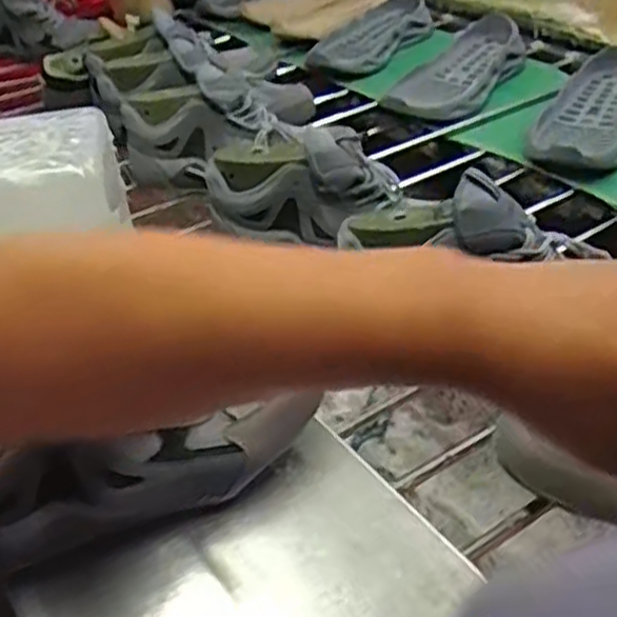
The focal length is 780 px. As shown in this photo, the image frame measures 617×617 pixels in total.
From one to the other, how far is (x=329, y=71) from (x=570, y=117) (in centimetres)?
37.3

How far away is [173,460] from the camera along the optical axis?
0.50 metres

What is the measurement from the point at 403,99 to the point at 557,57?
0.33 metres

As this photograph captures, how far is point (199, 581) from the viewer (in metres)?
0.48

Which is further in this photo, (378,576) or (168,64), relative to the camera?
(168,64)

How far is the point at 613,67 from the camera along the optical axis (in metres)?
1.06

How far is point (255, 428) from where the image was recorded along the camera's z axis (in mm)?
518

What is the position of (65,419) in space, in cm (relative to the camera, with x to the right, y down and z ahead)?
(-10.4, 4.7, 33.0)

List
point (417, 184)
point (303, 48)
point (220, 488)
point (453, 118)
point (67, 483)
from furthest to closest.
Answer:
point (303, 48) > point (453, 118) > point (417, 184) > point (220, 488) > point (67, 483)

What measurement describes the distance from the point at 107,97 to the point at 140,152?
7.14 inches

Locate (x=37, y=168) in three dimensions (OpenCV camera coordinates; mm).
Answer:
(-209, -107, 587)

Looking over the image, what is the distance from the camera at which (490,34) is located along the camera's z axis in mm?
1203

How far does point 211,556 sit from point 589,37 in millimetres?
1053

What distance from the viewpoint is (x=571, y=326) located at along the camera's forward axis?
280 millimetres

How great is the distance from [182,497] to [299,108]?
2.129 ft

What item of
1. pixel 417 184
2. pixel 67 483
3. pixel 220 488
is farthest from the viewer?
pixel 417 184

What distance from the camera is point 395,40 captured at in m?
1.30

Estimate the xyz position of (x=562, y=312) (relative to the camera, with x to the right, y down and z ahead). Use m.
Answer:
(0.092, 0.001, 0.284)

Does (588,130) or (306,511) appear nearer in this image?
(306,511)

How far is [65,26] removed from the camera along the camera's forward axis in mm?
1362

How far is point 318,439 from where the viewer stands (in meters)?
0.56

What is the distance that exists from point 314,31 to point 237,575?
44.28 inches
